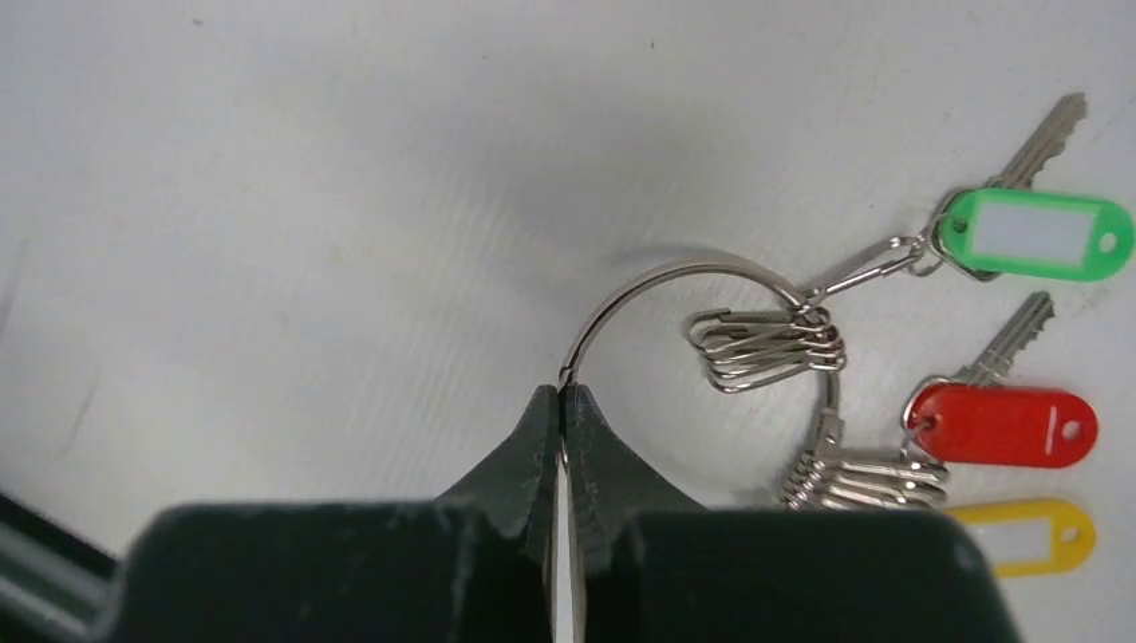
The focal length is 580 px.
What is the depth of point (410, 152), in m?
0.177
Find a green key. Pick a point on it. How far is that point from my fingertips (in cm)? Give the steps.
Where the fingertips would meet: pixel (563, 396), depth ≈ 14.9 cm
Green key: pixel (1012, 231), depth ≈ 15.4 cm
Forward = object depth - fingertip depth = 15.4 - 14.9 = 0.5 cm
Right of the fingertips ≈ 12.0 cm
Down from the fingertips ≈ -4.3 cm
Total distance = sqrt(forward^2 + right^2 + down^2) = sqrt(0.5^2 + 12.0^2 + (-4.3)^2) = 12.8 cm
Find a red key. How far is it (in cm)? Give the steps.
Pixel: (991, 425)
Opposite edges: (1000, 463), (1005, 387)
Apparent size = sqrt((1005 - 1000)^2 + (463 - 387)^2) = 76 px
True size ≈ 2.1 cm
Depth = focal length * true size / apparent size = 580 * 2.1 / 76 = 16.0 cm
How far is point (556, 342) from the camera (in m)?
0.178
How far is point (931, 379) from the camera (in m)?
0.165
